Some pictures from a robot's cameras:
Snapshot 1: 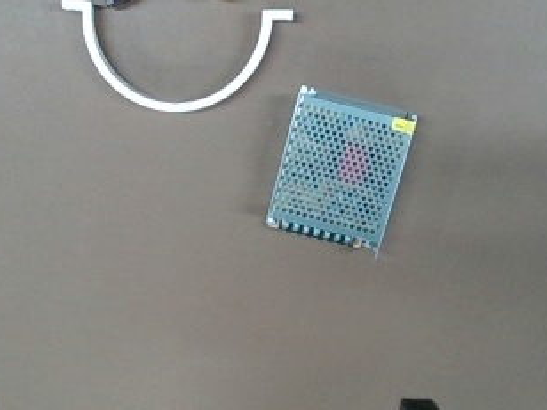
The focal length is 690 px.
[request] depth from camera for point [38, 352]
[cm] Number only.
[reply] 66.5
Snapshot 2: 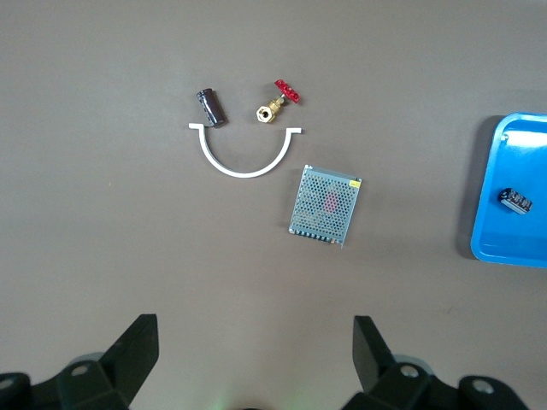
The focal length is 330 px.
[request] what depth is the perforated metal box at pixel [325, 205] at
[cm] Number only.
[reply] 58.9
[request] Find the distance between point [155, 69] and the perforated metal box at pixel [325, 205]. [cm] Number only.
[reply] 38.9
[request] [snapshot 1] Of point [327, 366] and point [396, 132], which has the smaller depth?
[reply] point [396, 132]
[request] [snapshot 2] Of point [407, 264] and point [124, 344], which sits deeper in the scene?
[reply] point [407, 264]
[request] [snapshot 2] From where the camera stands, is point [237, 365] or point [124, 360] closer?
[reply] point [124, 360]
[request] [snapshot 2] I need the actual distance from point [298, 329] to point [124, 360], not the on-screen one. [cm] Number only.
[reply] 59.1
